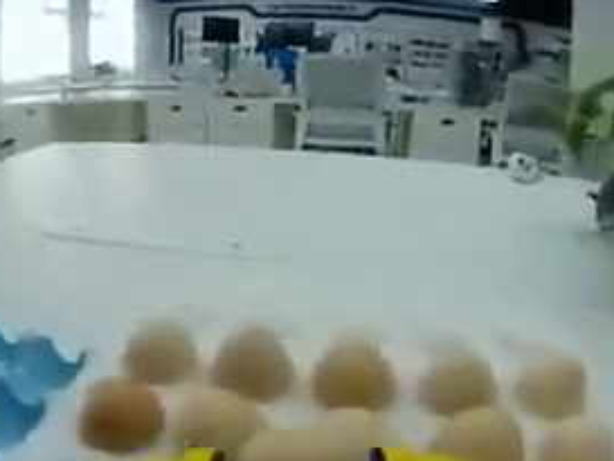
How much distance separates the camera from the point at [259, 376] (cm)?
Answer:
21.7 cm
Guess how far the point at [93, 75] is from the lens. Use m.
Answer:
5.398 m
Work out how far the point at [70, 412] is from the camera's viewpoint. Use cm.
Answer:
19.1 cm
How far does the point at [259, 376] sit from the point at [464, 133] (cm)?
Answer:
247.7 cm
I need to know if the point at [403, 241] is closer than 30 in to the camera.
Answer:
Yes
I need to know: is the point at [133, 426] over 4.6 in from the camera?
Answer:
Yes
